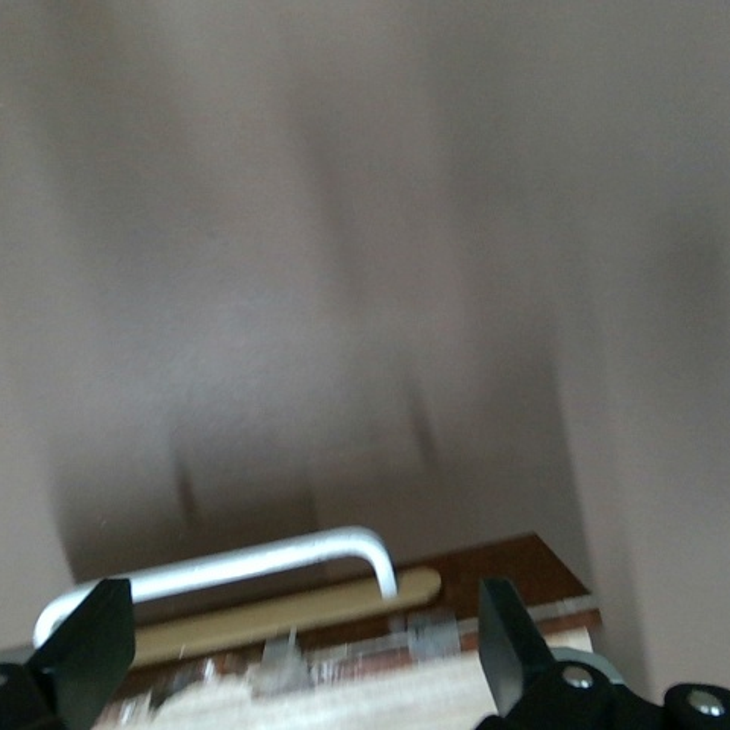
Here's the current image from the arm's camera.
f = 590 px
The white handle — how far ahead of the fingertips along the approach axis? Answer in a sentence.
Counting only the direction the gripper points, the white handle is ahead of the jaw tips by 12.6 centimetres.

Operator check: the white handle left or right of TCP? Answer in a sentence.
Measured against the claw, the white handle lies left.

